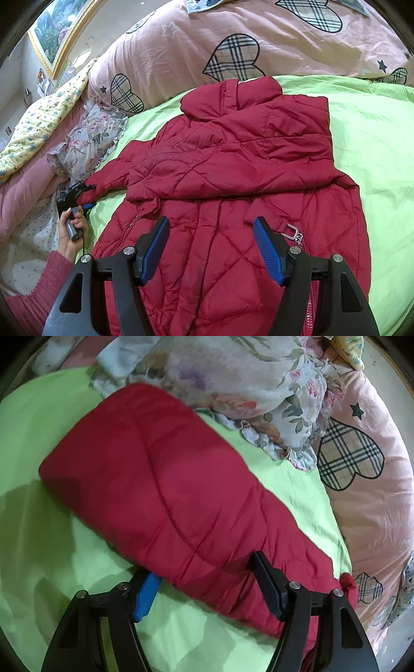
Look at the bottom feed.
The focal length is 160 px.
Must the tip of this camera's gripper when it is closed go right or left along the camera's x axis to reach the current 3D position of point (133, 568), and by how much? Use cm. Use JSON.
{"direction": "left", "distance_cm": 5.3}

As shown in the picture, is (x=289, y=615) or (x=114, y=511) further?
(x=114, y=511)

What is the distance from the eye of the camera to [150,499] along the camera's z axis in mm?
91

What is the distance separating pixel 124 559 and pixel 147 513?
46 millimetres

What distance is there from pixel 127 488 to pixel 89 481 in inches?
1.04

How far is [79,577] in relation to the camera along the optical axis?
83 millimetres

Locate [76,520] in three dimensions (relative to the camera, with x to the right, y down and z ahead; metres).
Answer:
(-0.099, 0.008, 0.092)

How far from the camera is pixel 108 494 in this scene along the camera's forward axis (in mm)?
80

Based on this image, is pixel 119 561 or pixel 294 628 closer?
pixel 294 628

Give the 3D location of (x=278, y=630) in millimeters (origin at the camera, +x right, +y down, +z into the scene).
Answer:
(69, 116, 109)

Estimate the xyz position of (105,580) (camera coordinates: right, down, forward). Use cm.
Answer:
(-7.4, 5.2, 9.1)

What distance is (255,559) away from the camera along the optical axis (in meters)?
0.10

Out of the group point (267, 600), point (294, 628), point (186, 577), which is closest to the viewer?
point (294, 628)

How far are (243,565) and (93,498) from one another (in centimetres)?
11.1

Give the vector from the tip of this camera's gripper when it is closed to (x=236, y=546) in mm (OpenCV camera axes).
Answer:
(22, -8, -18)

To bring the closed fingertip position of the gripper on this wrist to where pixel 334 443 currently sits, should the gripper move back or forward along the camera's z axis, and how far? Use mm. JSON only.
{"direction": "forward", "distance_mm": 159}

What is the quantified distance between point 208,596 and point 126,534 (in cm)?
7.0

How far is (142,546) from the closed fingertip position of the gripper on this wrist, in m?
0.06

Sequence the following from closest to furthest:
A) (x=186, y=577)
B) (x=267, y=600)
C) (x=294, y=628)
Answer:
(x=294, y=628) → (x=267, y=600) → (x=186, y=577)

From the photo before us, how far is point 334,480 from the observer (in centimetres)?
31.9

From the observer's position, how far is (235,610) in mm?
105

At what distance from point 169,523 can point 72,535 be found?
8.0cm

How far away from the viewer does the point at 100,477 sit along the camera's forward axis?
0.262ft

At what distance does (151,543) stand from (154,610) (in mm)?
60

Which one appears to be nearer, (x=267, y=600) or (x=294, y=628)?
(x=294, y=628)

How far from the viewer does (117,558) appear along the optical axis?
0.10 metres

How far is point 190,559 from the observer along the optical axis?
0.326 ft
